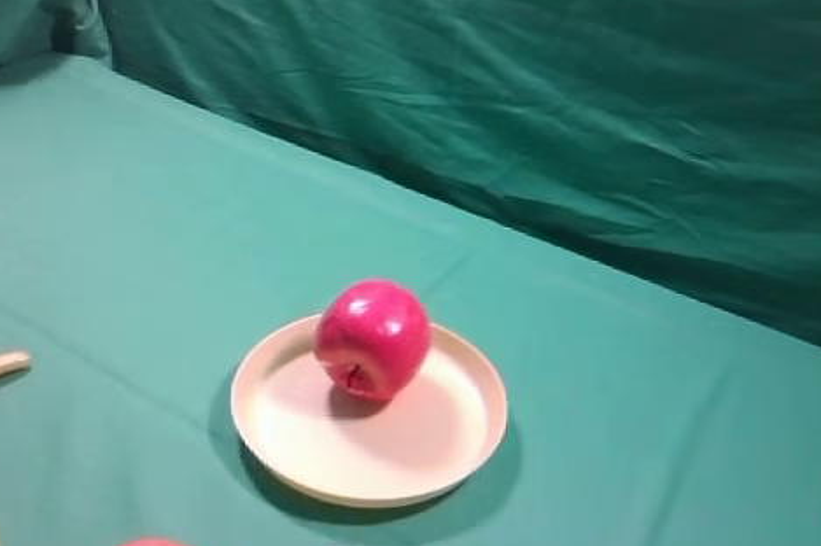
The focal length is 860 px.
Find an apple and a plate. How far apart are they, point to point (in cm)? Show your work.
Apple: pixel (373, 338), depth ~ 51.2 cm
Plate: pixel (417, 450), depth ~ 53.5 cm
Difference in the image plane ~ 7.4 cm
Depth difference = 53.5 - 51.2 = 2.3 cm
Straight-line distance = sqrt(difference in the image plane**2 + depth difference**2) = sqrt(7.4**2 + 2.3**2) = 7.7 cm
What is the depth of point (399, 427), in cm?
54.8
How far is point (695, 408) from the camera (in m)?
0.589
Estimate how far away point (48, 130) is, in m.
0.807
